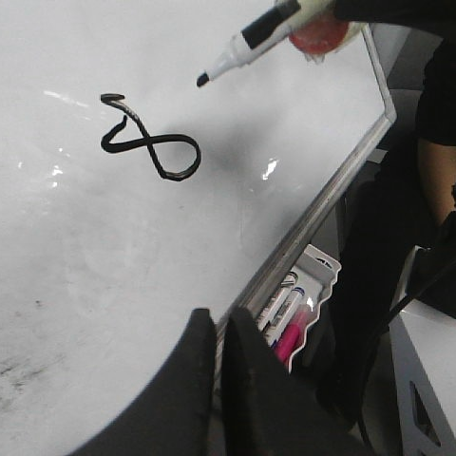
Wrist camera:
to point at the marker at <270, 30> how must the gripper move in left right and up down
Answer in cm.
Answer: That's 2.4 centimetres to the right and 7.3 centimetres up.
How far forward, along the gripper's axis, is the marker at <270, 30> from the tips of the jaws, in cm?
Answer: 13.2 centimetres forward.
